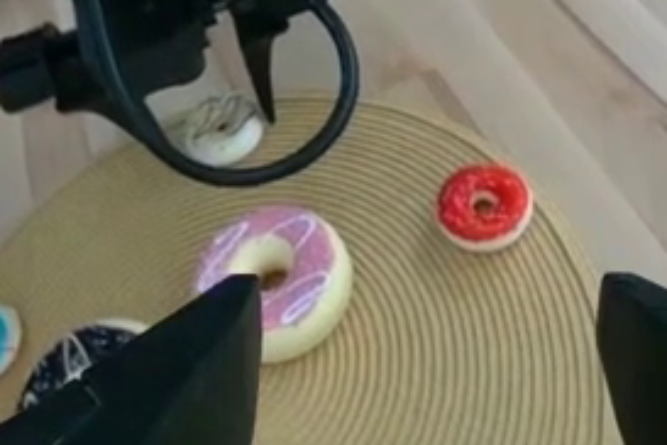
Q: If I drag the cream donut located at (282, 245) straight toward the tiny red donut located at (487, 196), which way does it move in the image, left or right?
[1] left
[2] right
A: [2] right
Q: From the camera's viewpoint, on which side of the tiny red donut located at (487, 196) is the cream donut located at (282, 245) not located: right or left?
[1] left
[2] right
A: [2] right
